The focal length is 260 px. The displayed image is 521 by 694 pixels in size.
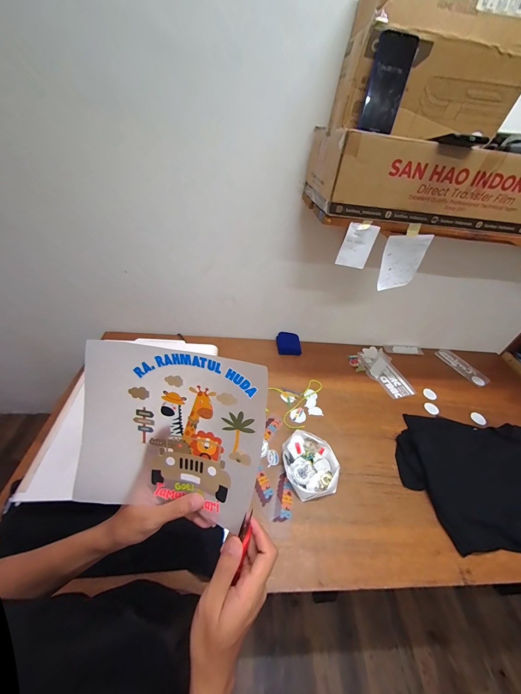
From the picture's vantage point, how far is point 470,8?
493 millimetres

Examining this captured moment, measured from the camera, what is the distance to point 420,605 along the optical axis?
1293 mm

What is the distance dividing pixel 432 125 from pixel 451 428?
958mm

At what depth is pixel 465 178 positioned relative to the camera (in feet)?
1.895

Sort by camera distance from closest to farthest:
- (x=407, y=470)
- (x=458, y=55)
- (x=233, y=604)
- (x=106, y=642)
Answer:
(x=233, y=604)
(x=106, y=642)
(x=458, y=55)
(x=407, y=470)

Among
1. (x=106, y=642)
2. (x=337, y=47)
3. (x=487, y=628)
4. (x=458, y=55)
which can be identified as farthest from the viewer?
(x=487, y=628)

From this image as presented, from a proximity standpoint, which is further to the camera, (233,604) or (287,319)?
(287,319)

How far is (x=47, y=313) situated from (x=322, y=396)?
4.584 feet

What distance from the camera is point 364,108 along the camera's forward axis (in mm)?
562

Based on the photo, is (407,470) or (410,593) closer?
(407,470)

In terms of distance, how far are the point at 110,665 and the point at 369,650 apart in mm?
1356

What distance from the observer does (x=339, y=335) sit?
1275 millimetres

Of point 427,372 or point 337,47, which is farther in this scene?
point 427,372

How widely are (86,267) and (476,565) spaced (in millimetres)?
1699

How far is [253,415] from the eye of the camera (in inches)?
10.73

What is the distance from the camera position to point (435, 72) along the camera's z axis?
54.1cm

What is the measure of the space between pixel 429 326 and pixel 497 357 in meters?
0.477

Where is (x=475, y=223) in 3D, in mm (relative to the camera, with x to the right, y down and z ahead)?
(537, -310, 645)

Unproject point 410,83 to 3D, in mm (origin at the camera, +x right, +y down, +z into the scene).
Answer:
(319, -561, 548)

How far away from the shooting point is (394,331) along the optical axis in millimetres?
1272

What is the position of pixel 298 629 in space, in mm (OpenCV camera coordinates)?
(163, 1209, 1102)

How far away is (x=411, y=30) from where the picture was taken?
1.666 ft

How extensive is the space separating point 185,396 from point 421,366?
133.1 cm
